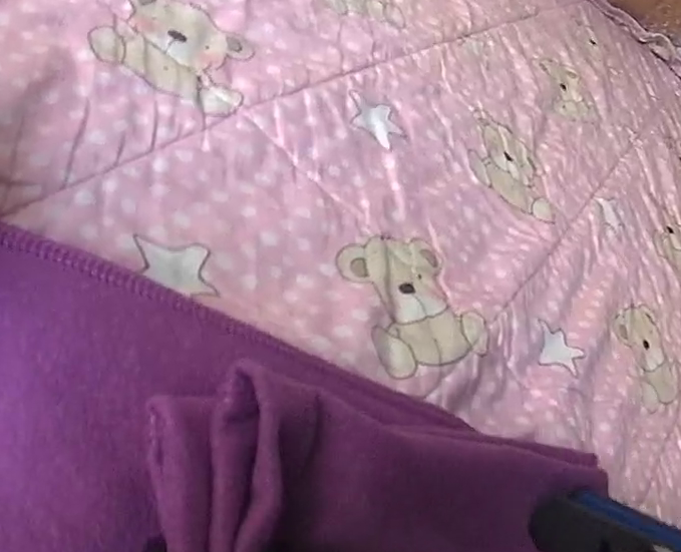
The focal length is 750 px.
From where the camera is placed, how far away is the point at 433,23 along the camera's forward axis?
1.276 feet

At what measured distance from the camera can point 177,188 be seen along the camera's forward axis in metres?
0.222

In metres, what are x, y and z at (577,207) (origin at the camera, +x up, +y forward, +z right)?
(0.039, 0.390, 0.128)

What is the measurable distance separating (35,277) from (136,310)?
2.6 centimetres

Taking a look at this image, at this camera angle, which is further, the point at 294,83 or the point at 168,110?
the point at 294,83

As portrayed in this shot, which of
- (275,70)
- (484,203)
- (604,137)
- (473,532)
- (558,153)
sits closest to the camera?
(473,532)

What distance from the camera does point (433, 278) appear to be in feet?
0.916

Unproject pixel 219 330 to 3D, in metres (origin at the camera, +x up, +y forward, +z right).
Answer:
(-0.014, 0.191, -0.031)

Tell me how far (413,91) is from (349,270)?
12.4 cm

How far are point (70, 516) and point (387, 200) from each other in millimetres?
176

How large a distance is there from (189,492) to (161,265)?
84mm

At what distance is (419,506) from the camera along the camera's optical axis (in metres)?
0.179

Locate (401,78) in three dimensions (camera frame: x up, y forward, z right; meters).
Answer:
(0.091, 0.336, 0.030)

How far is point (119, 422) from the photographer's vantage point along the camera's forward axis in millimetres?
161

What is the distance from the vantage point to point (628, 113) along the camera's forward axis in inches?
20.83

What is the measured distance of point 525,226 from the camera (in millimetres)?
341

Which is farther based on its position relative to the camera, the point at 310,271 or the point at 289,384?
the point at 310,271

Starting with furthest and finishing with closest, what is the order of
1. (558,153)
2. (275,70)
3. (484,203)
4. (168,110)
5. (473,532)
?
(558,153) → (484,203) → (275,70) → (168,110) → (473,532)

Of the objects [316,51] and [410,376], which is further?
[316,51]

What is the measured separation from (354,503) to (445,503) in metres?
0.032

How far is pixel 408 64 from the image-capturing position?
34.8 centimetres

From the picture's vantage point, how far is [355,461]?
0.551 ft

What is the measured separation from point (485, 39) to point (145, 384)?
1.081 feet
